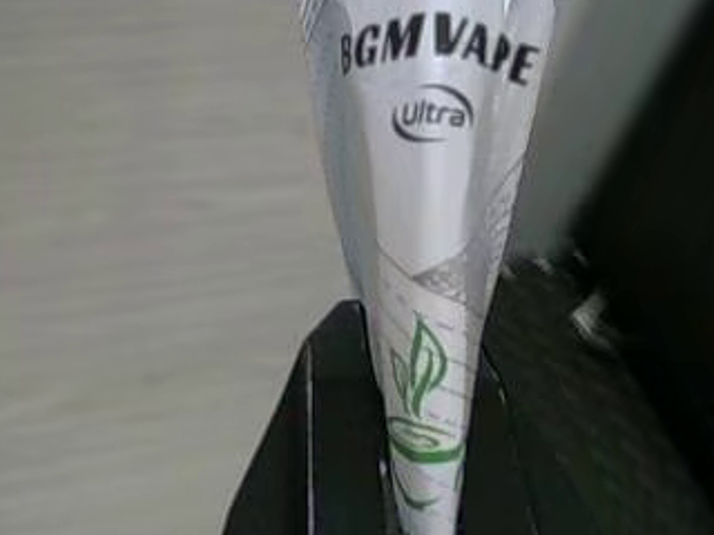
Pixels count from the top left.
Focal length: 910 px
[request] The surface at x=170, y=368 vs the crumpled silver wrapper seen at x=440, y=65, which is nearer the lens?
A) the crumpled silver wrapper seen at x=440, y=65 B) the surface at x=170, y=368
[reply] A
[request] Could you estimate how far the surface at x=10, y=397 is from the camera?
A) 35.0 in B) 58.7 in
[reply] A
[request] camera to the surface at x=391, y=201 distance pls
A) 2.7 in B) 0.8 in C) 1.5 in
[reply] A
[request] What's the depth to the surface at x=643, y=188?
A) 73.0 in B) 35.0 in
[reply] B
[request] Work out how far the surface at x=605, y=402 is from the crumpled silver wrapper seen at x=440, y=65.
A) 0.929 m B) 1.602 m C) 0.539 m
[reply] A
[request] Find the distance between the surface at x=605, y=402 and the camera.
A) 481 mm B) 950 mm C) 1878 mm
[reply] B
